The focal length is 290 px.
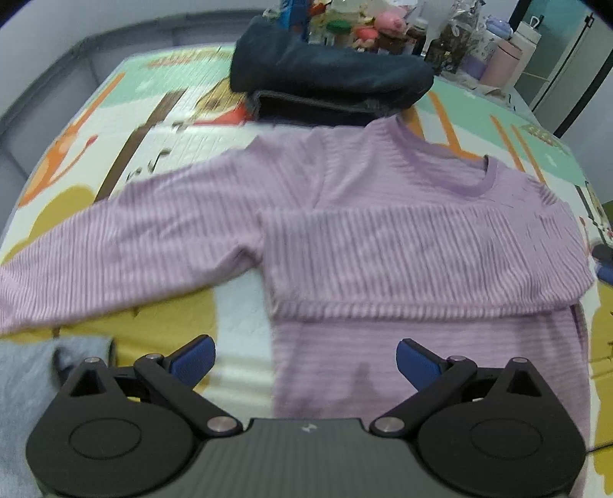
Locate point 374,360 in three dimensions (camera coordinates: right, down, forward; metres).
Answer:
(0.053, 0.072, 0.216)

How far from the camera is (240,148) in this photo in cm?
28.7

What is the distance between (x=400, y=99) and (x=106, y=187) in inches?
15.33

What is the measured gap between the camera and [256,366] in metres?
0.210

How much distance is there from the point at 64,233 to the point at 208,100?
0.906ft

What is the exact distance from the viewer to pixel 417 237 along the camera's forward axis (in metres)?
0.253

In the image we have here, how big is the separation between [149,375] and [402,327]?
0.663 ft

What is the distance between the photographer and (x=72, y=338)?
0.583 ft

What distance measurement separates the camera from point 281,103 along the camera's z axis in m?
0.312

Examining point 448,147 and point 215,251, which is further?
point 448,147

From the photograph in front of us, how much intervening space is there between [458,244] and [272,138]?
0.223 metres

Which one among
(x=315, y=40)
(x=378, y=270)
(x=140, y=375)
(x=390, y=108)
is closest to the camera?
(x=140, y=375)

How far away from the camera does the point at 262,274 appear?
0.791 ft

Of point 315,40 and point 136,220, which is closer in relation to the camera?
point 136,220

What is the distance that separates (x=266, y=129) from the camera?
320mm

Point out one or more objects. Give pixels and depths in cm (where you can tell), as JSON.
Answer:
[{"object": "grey garment", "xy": [34, 379]}, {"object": "patterned play mat", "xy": [237, 317], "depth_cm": 22.4}, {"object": "purple striped long-sleeved shirt", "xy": [383, 245], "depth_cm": 24.7}]

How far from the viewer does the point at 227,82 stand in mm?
381

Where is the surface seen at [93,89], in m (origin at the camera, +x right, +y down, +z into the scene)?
(-1.319, -1.107, 1.117)
